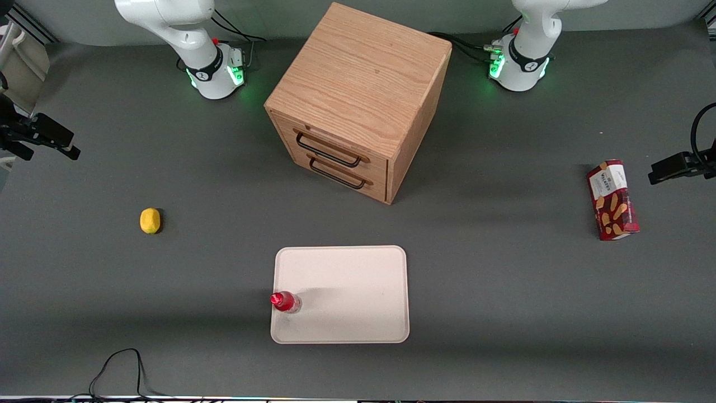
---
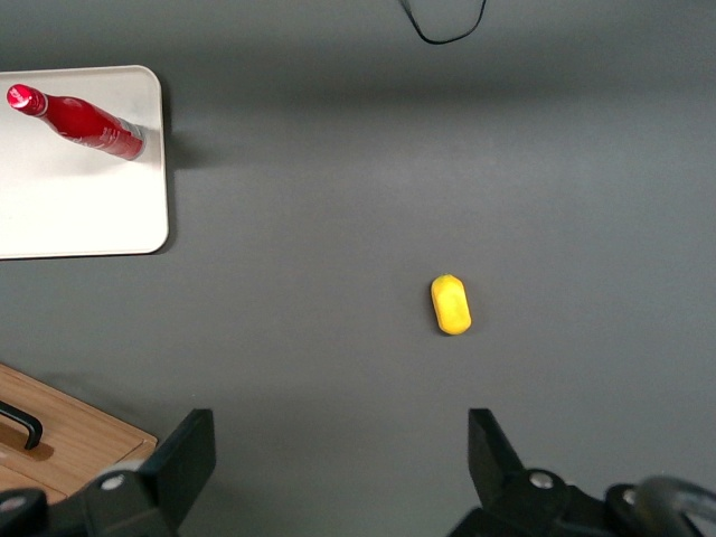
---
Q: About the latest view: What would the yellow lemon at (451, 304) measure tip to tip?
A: 3.3 in.
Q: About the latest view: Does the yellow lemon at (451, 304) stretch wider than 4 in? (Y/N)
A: N.
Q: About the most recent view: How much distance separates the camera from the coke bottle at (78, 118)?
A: 19.1 in.
